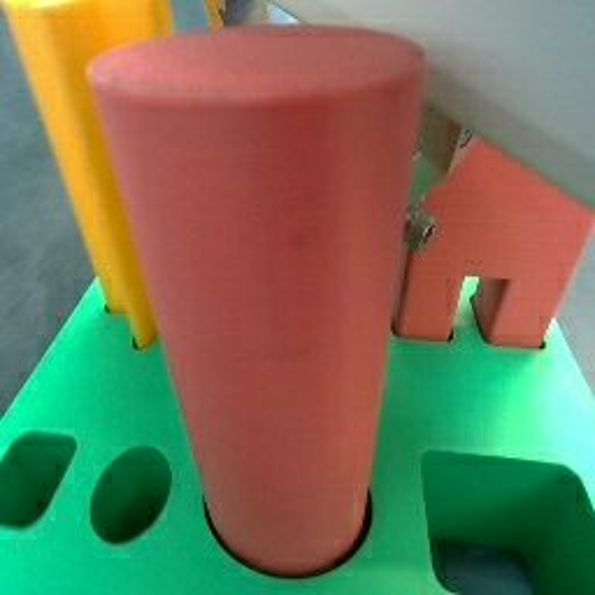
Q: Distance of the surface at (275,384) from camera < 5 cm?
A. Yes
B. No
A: B. No
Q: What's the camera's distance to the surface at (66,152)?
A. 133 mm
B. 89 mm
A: A. 133 mm
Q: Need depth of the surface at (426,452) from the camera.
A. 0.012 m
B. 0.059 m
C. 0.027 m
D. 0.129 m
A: D. 0.129 m
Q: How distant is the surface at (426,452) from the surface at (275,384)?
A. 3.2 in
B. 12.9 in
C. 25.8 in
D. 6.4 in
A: A. 3.2 in
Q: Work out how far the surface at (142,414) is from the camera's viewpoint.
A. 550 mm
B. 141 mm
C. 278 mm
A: B. 141 mm
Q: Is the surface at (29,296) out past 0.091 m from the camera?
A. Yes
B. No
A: A. Yes
